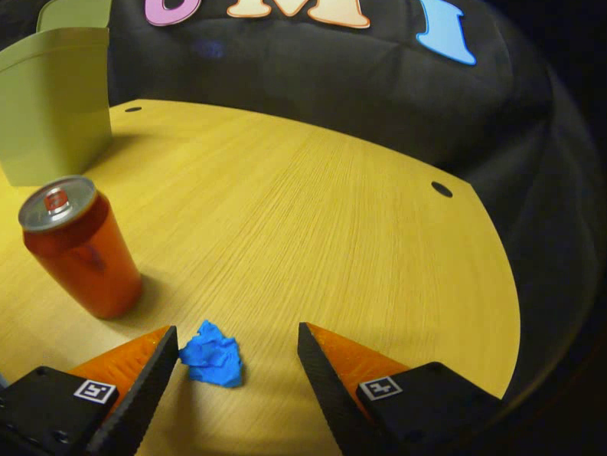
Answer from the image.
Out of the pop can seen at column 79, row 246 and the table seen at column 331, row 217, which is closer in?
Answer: the pop can
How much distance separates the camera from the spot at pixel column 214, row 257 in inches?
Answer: about 8.7 in
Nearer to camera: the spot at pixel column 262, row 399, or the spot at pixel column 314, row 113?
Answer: the spot at pixel column 262, row 399
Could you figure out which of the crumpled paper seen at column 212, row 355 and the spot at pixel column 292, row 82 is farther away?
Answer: the spot at pixel column 292, row 82
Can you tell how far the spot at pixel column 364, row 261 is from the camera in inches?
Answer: about 10.4 in
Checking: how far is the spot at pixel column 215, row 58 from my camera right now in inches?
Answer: about 20.0 in
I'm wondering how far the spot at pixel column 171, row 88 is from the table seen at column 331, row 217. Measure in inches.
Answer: about 28.8 in
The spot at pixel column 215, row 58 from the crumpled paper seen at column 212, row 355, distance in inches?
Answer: about 30.3 in
